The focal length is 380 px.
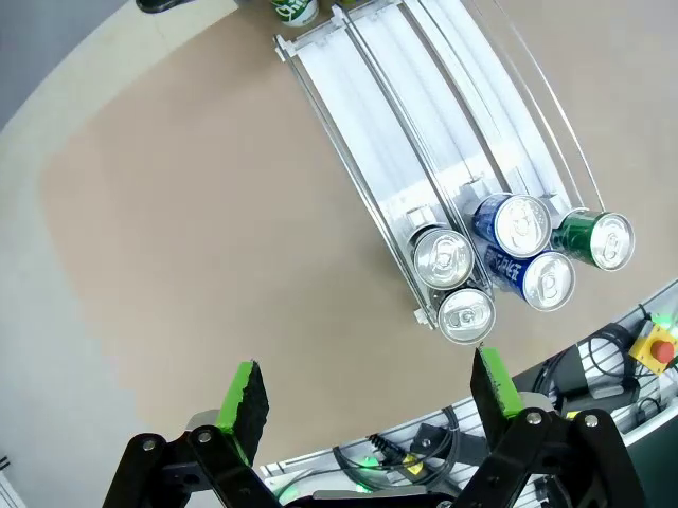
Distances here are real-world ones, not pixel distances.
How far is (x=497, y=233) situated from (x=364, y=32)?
0.953 feet

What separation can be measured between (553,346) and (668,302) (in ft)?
1.194

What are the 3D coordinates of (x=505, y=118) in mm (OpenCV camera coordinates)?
(195, -164, 399)

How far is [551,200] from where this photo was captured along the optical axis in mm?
374

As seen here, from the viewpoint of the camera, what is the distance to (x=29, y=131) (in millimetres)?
721

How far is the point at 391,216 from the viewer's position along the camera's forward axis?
1.426 ft

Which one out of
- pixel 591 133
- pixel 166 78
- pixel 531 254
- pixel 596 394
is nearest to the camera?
pixel 531 254

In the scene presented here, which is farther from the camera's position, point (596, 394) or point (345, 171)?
point (596, 394)

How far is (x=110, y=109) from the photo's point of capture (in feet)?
1.526

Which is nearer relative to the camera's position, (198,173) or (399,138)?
(399,138)

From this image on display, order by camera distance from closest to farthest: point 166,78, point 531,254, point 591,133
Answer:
1. point 531,254
2. point 591,133
3. point 166,78

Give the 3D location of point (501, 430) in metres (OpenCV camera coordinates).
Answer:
(0.048, 0.051, 0.099)

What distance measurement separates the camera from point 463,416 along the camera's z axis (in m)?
0.627

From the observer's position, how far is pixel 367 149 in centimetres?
42.7

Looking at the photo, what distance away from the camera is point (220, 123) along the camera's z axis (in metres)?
0.449

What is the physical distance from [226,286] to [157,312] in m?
0.122

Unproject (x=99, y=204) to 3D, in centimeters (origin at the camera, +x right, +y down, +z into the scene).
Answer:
(-35.6, -8.0, 49.1)

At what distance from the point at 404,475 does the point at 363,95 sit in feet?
2.072

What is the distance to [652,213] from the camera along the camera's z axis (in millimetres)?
394

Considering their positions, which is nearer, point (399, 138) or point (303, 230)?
point (399, 138)

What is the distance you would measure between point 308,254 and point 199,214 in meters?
0.153

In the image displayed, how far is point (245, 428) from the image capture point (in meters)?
0.115

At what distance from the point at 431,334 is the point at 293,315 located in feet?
0.568
